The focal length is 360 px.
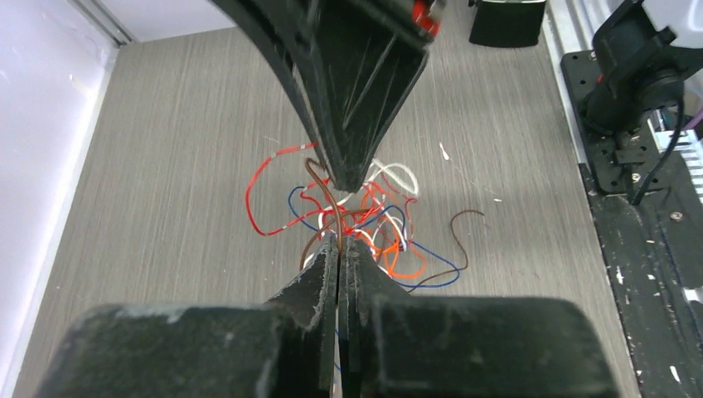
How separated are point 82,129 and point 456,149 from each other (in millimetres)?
600

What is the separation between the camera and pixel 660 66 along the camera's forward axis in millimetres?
307

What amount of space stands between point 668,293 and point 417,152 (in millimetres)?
301

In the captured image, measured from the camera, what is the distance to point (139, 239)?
0.49 meters

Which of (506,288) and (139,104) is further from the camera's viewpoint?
(139,104)

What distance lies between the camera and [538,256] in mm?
392

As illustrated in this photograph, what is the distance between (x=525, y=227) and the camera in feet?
1.33

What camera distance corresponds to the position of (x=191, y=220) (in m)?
0.49

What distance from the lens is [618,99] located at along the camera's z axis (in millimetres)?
353

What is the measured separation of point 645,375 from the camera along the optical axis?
33.5 centimetres

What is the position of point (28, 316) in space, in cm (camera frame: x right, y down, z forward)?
(-43.6, 15.7, 48.0)

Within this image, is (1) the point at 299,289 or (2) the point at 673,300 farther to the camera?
(2) the point at 673,300

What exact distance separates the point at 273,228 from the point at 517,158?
0.32 m

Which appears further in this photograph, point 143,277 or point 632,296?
point 143,277

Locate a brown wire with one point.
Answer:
(335,207)

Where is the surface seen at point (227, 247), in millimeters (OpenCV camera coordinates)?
(-161, 62, 464)

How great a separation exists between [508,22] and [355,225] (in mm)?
338

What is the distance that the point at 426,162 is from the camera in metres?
0.46
